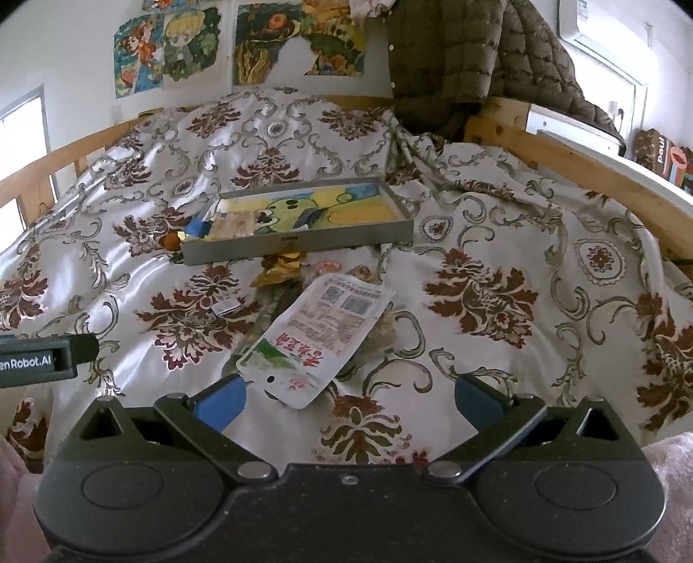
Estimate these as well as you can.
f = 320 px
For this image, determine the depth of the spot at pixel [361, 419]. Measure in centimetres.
24.8 centimetres
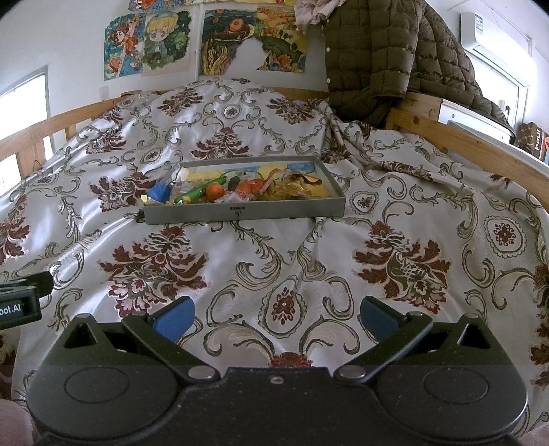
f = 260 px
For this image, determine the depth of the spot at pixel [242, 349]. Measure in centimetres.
23.0 centimetres
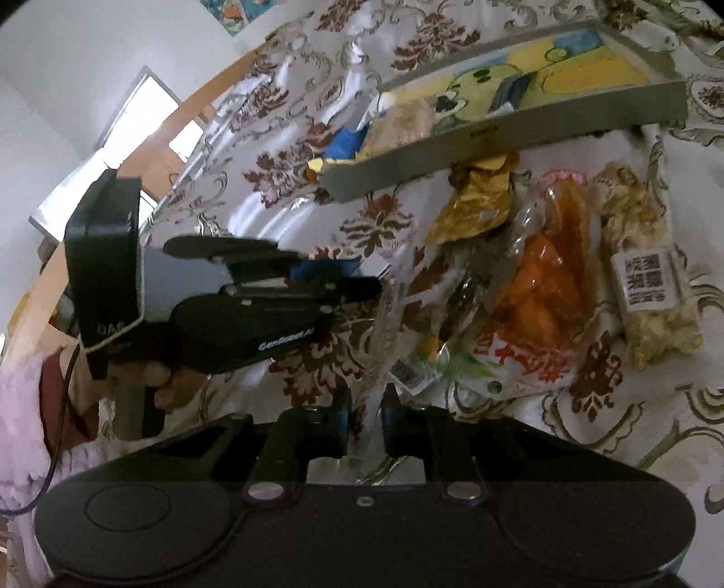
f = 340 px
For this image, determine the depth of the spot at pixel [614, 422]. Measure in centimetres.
11.7 centimetres
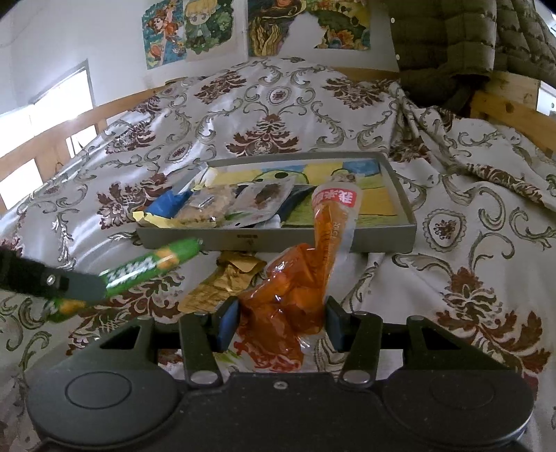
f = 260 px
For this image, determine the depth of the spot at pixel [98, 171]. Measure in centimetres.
44.6 centimetres
